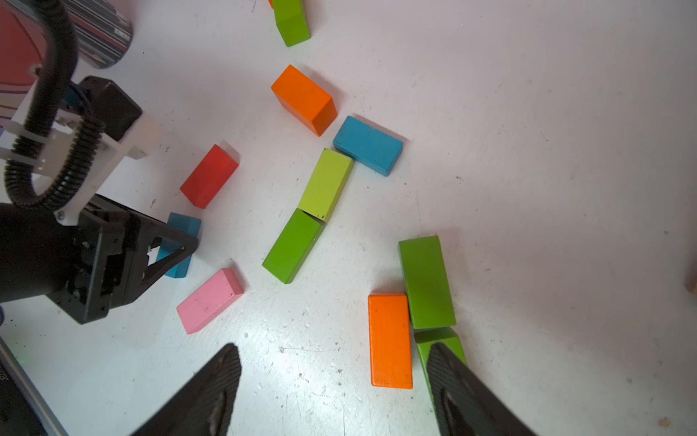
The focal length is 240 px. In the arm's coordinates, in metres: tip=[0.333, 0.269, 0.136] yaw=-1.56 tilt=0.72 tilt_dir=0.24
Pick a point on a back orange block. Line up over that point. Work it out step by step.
Back orange block: pixel (388, 306)
Going straight down, the gripper lands at: (366, 315)
Offset right in the picture ≈ 0.020 m
Offset up in the picture ≈ 0.011 m
Picture right, in the arm's axes = (cos(yaw), sin(yaw)) = (cos(-1.56), sin(-1.56)) = (0.011, -1.000)
Picture up, in the arm's axes = (-sin(yaw), cos(yaw)) = (1.000, 0.011)
Move = offset right × picture right + offset up × picture up = 0.020 × (0.011, -1.000) + 0.011 × (1.000, 0.011) = (0.011, -0.020) m
Target = tip + move = (0.333, 0.269) + (0.011, -0.020) = (0.344, 0.249) m
Length of the move = √(0.011² + (-0.020)²) = 0.023 m
Lined up to begin with (within 0.02 m)? 0.023 ≥ 0.02, so no
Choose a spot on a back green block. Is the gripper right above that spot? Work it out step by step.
Back green block: pixel (427, 286)
Going straight down, the gripper lands at: (366, 315)
Offset right in the picture ≈ 0.048 m
Offset up in the picture ≈ 0.023 m
Picture right, in the arm's axes = (cos(yaw), sin(yaw)) = (cos(-1.56), sin(-1.56)) = (0.011, -1.000)
Picture up, in the arm's axes = (-sin(yaw), cos(yaw)) = (1.000, 0.011)
Move = offset right × picture right + offset up × picture up = 0.048 × (0.011, -1.000) + 0.023 × (1.000, 0.011) = (0.024, -0.048) m
Target = tip + move = (0.333, 0.269) + (0.024, -0.048) = (0.357, 0.221) m
Length of the move = √(0.024² + (-0.048)²) = 0.054 m
Lined up (within 0.02 m)? 0.054 ≥ 0.02, so no
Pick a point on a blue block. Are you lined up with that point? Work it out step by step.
Blue block: pixel (361, 141)
Going straight down, the gripper lands at: (366, 315)
Offset right in the picture ≈ 0.001 m
Offset up in the picture ≈ 0.145 m
Picture right, in the arm's axes = (cos(yaw), sin(yaw)) = (cos(-1.56), sin(-1.56)) = (0.011, -1.000)
Picture up, in the arm's axes = (-sin(yaw), cos(yaw)) = (1.000, 0.011)
Move = offset right × picture right + offset up × picture up = 0.001 × (0.011, -1.000) + 0.145 × (1.000, 0.011) = (0.145, 0.001) m
Target = tip + move = (0.333, 0.269) + (0.145, 0.001) = (0.478, 0.270) m
Length of the move = √(0.145² + 0.001²) = 0.145 m
Lined up (within 0.02 m)? 0.145 ≥ 0.02, so no
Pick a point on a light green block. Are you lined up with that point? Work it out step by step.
Light green block: pixel (332, 170)
Going straight down, the gripper lands at: (366, 315)
Offset right in the picture ≈ -0.027 m
Offset up in the picture ≈ 0.121 m
Picture right, in the arm's axes = (cos(yaw), sin(yaw)) = (cos(-1.56), sin(-1.56)) = (0.011, -1.000)
Picture up, in the arm's axes = (-sin(yaw), cos(yaw)) = (1.000, 0.011)
Move = offset right × picture right + offset up × picture up = -0.027 × (0.011, -1.000) + 0.121 × (1.000, 0.011) = (0.121, 0.028) m
Target = tip + move = (0.333, 0.269) + (0.121, 0.028) = (0.454, 0.297) m
Length of the move = √(0.121² + 0.028²) = 0.124 m
Lined up (within 0.02 m)? 0.124 ≥ 0.02, so no
